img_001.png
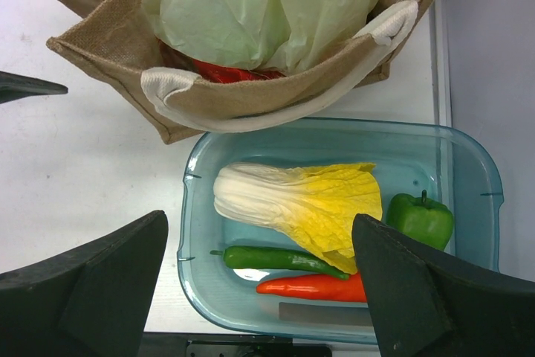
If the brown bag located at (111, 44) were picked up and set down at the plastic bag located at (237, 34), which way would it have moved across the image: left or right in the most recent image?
right
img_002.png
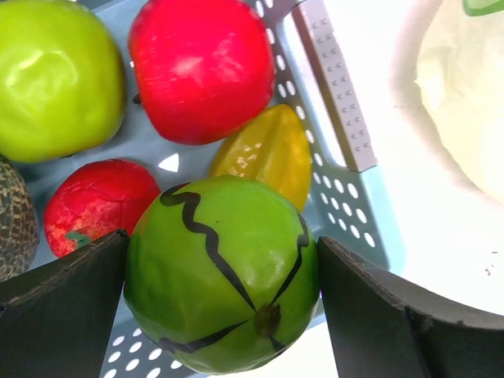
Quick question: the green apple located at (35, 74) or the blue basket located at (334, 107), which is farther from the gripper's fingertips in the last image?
the green apple
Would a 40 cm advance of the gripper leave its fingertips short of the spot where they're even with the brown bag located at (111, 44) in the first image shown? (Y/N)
N
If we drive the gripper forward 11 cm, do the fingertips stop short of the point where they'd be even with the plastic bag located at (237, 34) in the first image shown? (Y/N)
Y
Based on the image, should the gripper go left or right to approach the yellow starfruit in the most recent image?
right
